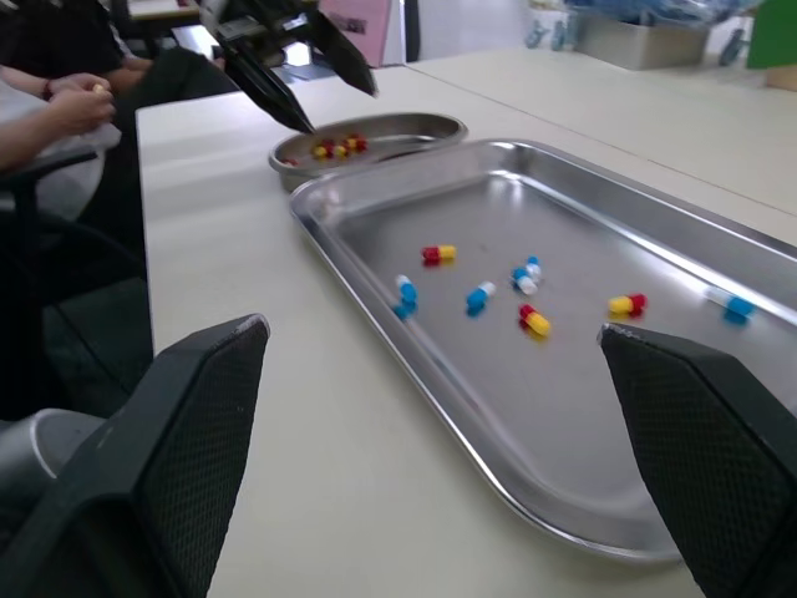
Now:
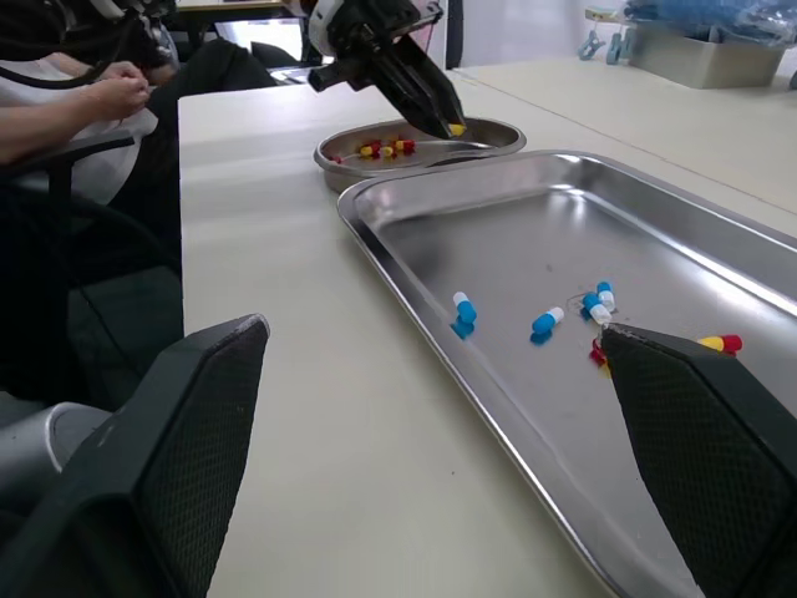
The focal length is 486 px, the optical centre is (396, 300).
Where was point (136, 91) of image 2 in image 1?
[100, 103]
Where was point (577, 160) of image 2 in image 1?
[511, 146]
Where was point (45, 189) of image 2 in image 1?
[11, 209]
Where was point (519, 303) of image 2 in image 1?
[457, 281]
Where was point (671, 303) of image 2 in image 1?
[592, 271]
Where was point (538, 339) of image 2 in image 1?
[472, 312]
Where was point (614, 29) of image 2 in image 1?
[556, 17]
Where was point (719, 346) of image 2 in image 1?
[628, 306]
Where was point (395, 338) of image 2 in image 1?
[344, 320]
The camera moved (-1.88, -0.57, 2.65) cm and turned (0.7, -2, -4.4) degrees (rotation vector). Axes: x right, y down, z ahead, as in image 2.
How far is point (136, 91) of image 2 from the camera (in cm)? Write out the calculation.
Same point in image 1: (100, 103)
Lens distortion: small
With the camera's turn undone = (100, 103) rotated by (-0.7, 2, 4.4) degrees = (139, 93)
Disparity in x = 139 − 136 = 3 px, too small to triangulate
Estimated depth ≈ 81.3 cm
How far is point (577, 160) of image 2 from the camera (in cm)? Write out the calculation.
Same point in image 1: (511, 146)
Lens distortion: small
With the camera's turn undone = (511, 146) rotated by (-0.7, 2, 4.4) degrees = (540, 161)
Disparity in x = 540 − 577 = -37 px
Pixels from centre = 540 − 396 = 144 px
Depth = (focal length × move right − pixels from centre × move ahead) / disparity = (486 × (-1.88) − 144 × 2.65) / (-37) = (-913.68 − 381.6) / (-37) = -1295.28 / (-37) = 35.0 cm
